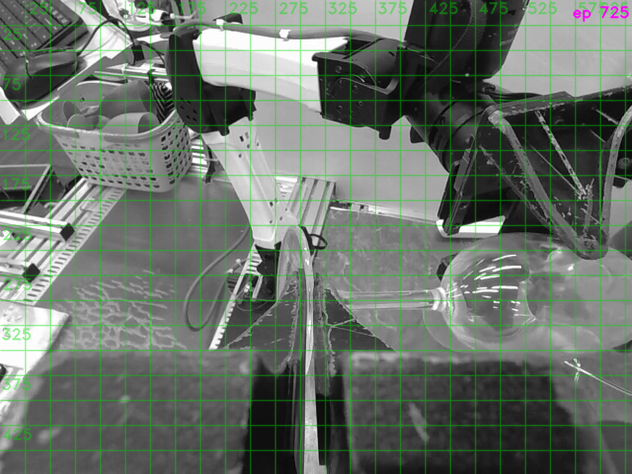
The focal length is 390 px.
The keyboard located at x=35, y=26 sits 51.6 centimetres from the camera.
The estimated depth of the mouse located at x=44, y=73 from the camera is 48.0 centimetres.
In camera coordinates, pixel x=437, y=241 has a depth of 81.1 centimetres.
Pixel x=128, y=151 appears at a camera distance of 77.1 centimetres.
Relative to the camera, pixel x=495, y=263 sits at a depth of 19.0 centimetres.
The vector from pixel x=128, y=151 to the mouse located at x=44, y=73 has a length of 29.5 centimetres.
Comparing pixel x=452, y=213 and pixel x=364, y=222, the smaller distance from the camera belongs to pixel x=452, y=213.
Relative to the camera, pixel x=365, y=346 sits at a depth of 7.9 centimetres.
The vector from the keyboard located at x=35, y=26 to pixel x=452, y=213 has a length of 60.1 centimetres.
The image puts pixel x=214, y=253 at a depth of 77.2 centimetres.
